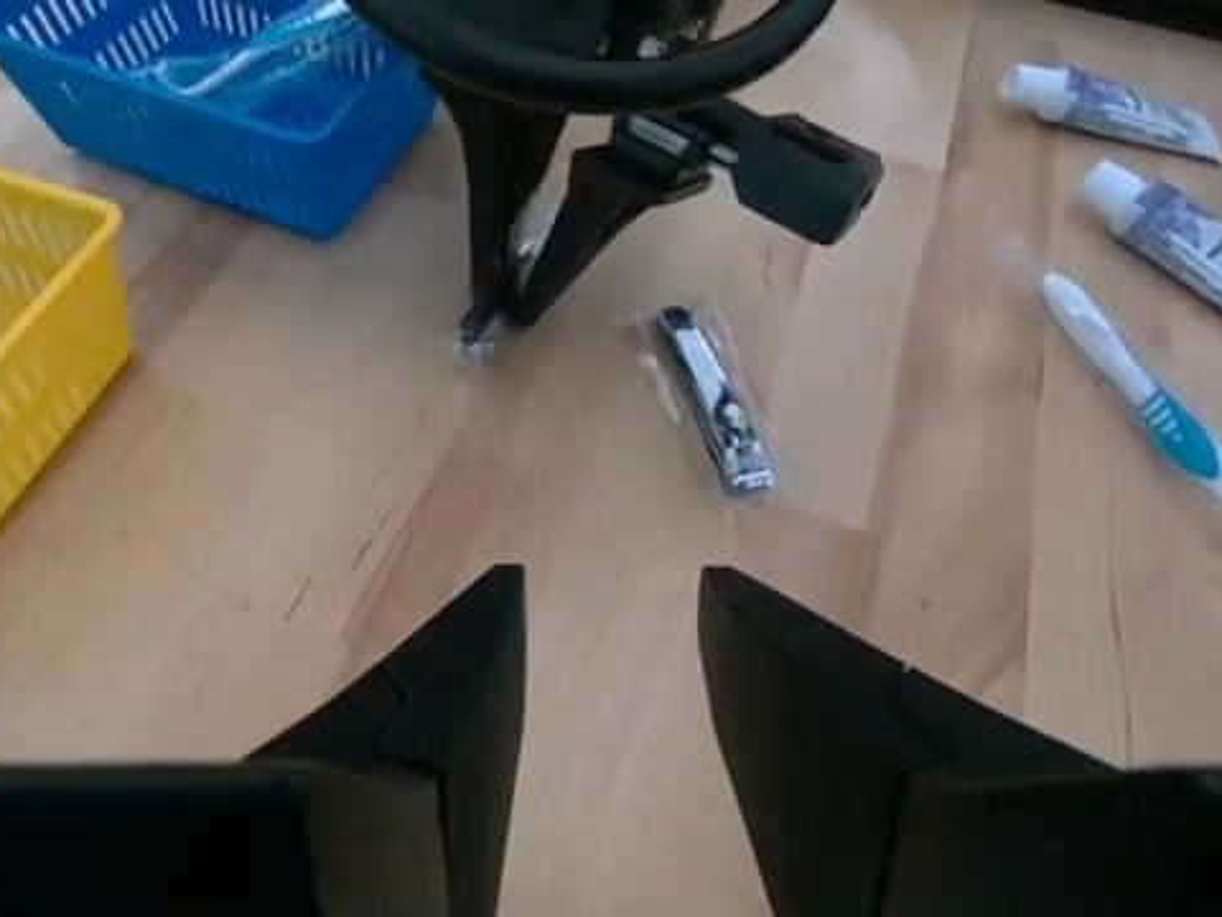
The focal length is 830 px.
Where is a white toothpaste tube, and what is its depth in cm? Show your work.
Pixel: (1080, 100)
Opposite edges: (1006, 79), (1217, 136)
Apparent size = sqrt((1217 - 1006)^2 + (136 - 79)^2) = 219 px
Real size: about 10.0 cm
Distance = focal length * real size / apparent size = 830 * 10.0 / 219 = 37.9 cm
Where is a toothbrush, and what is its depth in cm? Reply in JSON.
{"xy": [1098, 334], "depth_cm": 30.2}
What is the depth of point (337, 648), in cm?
23.4
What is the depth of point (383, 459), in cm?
26.8
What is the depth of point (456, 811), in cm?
6.6
